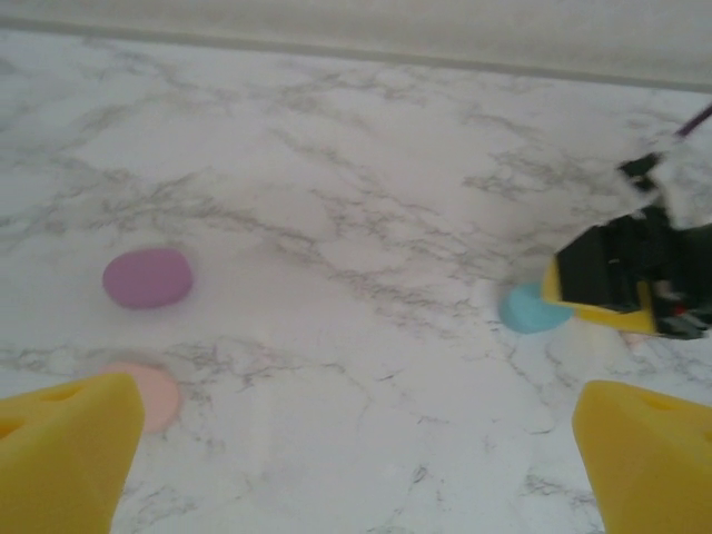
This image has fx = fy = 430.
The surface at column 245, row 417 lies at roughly 0.304 m from the camera.
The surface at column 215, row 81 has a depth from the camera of 0.442 m.
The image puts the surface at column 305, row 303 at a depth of 0.351 m.
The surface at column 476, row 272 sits 0.391 m from the camera.
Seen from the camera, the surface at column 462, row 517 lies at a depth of 0.299 m.
